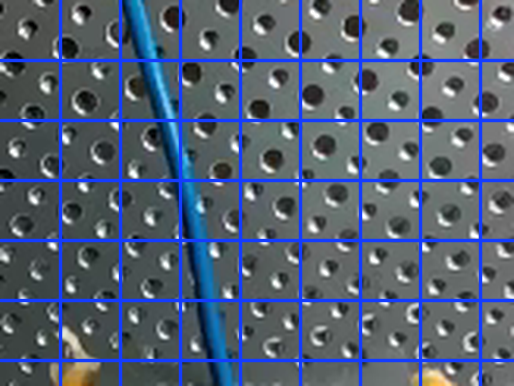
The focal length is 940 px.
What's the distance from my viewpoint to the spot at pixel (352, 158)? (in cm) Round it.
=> 36 cm, roughly.
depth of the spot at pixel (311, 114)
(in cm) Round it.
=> Around 35 cm.
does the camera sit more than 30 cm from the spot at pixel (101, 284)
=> Yes
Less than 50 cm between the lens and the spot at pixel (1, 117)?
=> Yes
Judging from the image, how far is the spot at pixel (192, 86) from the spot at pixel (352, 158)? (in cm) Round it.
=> roughly 7 cm
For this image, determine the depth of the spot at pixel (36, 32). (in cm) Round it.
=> It's about 33 cm away.
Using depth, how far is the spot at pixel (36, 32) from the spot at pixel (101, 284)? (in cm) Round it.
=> About 10 cm, straight-line.
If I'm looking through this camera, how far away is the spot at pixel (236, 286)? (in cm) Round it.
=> About 38 cm.
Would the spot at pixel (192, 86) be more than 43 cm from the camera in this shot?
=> No
